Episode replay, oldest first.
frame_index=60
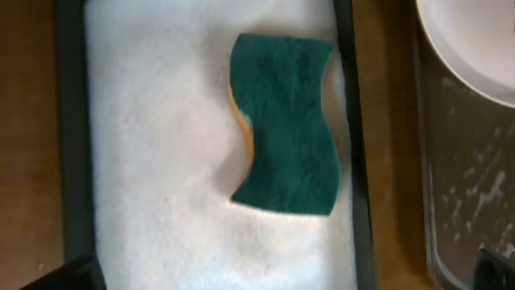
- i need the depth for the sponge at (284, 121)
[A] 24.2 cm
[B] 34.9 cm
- [A]
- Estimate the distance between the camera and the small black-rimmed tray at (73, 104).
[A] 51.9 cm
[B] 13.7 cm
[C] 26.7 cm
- [C]
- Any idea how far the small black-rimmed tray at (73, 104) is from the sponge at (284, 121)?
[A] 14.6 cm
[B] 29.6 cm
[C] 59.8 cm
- [A]
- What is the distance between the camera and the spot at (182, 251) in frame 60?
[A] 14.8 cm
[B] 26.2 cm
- [B]
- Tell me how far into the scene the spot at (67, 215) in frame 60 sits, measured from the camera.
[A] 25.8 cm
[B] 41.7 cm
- [A]
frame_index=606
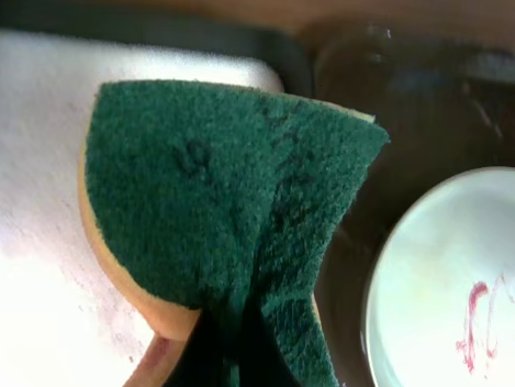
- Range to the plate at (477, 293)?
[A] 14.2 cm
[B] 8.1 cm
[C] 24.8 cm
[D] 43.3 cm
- [C]
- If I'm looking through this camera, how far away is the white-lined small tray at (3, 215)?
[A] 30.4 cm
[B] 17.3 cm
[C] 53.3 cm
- [B]
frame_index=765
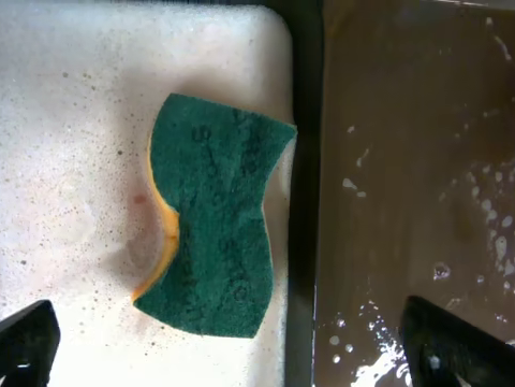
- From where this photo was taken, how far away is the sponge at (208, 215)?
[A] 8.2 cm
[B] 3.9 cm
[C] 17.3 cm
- [C]
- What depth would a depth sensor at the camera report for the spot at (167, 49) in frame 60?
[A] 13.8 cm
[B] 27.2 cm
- [B]
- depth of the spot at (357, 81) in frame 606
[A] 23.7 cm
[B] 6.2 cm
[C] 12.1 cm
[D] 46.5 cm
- [A]
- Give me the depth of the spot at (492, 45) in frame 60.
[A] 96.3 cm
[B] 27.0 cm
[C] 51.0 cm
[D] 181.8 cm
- [B]
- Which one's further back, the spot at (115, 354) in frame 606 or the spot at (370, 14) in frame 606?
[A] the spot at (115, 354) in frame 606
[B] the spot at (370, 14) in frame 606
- [B]
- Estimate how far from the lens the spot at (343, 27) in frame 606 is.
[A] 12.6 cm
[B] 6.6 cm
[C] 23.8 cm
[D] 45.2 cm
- [C]
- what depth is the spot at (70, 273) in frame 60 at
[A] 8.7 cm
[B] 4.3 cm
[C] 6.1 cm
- [A]
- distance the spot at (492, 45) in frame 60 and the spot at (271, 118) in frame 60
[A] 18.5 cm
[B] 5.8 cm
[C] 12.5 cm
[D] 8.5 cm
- [A]
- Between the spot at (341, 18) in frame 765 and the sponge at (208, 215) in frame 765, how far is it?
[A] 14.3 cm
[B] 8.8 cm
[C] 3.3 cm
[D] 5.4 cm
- [A]
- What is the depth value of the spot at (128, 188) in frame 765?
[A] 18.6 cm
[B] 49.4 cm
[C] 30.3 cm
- [A]
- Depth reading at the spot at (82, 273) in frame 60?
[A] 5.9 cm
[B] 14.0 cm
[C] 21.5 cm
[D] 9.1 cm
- [D]
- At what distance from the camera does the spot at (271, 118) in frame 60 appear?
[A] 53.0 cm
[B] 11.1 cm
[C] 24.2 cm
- [C]
